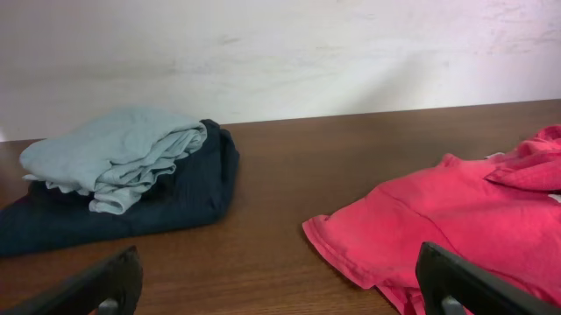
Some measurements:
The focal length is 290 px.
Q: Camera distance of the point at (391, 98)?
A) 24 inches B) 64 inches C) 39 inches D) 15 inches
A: A
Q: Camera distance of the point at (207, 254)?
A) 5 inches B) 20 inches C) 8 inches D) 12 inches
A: D
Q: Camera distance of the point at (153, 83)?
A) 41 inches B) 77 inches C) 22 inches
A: C
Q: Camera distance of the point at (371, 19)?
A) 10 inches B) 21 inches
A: B
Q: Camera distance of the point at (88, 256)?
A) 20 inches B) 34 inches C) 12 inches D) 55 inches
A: C
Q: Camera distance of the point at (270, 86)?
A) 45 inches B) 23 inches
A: B
